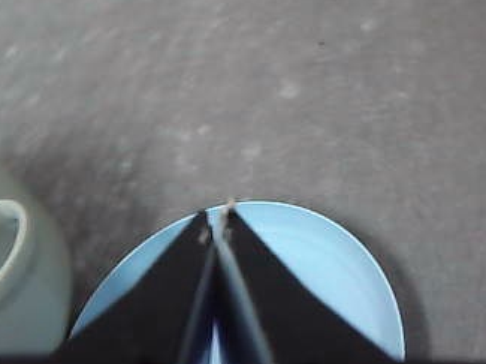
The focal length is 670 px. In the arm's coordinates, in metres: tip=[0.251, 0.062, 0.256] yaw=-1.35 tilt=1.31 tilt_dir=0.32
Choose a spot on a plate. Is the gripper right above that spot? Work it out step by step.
Plate: at (326, 280)
Going straight down, the gripper lands: below the image
Offset right in the image ≈ -0.012 m
Offset up in the image ≈ 0.156 m
Image right, in the arm's axes = (cos(yaw), sin(yaw)) = (cos(-1.35), sin(-1.35)) = (0.219, -0.976)
Image up, in the arm's axes = (-sin(yaw), cos(yaw)) = (0.976, 0.219)
Move = offset right × image right + offset up × image up = -0.012 × (0.219, -0.976) + 0.156 × (0.976, 0.219) = (0.150, 0.046) m
Target = tip + move = (0.251, 0.062) + (0.150, 0.046) = (0.401, 0.108) m
Distance to move = √(0.150² + 0.046²) = 0.157 m
Lined up (within 0.02 m)? 0.157 ≥ 0.02, so no
